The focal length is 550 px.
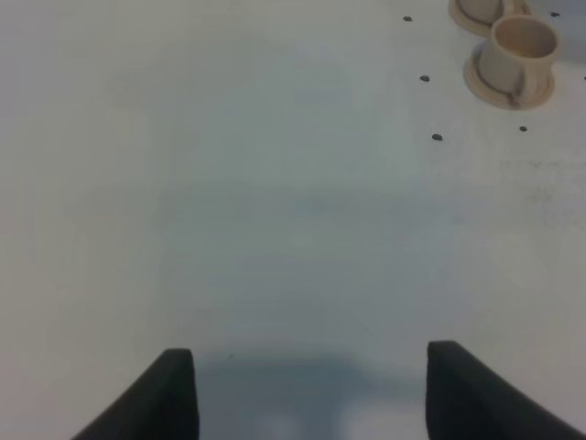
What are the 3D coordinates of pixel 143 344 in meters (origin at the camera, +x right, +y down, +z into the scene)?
(-0.092, 0.071, 0.330)

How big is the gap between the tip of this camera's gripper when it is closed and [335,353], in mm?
215

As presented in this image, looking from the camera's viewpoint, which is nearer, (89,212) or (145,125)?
(89,212)

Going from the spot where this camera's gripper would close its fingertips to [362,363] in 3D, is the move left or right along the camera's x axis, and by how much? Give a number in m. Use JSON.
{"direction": "right", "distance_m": 0.035}

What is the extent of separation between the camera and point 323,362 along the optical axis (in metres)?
0.33

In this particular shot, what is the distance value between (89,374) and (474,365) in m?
0.27

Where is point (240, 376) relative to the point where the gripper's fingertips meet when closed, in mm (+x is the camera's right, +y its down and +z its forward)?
(-37, 58, 199)

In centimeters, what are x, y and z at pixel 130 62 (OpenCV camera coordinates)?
(-13.5, -13.0, 45.2)

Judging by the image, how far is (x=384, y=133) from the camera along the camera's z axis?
42.6 centimetres

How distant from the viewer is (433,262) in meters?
0.37

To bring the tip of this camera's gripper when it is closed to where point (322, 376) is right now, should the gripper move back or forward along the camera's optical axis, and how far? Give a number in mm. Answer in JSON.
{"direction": "forward", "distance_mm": 201}

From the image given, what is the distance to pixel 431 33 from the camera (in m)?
0.49

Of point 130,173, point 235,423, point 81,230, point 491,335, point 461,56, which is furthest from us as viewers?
point 461,56

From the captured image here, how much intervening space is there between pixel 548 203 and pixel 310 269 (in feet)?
0.58

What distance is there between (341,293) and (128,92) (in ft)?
0.76

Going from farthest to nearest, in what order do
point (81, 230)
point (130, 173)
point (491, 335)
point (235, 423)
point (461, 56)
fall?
1. point (461, 56)
2. point (130, 173)
3. point (81, 230)
4. point (491, 335)
5. point (235, 423)

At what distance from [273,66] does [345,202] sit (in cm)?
14.2

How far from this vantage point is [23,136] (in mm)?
408

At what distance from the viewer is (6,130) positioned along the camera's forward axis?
410 millimetres

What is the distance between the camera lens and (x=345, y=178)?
1.319 ft

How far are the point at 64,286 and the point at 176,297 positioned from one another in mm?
69

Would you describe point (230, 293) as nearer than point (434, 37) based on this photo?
Yes

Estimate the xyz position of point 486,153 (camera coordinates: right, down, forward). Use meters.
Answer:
(0.142, -0.053, 0.420)

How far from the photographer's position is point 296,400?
317mm

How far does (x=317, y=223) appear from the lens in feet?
1.25

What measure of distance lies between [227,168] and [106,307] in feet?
0.42

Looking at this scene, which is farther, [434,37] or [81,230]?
[434,37]
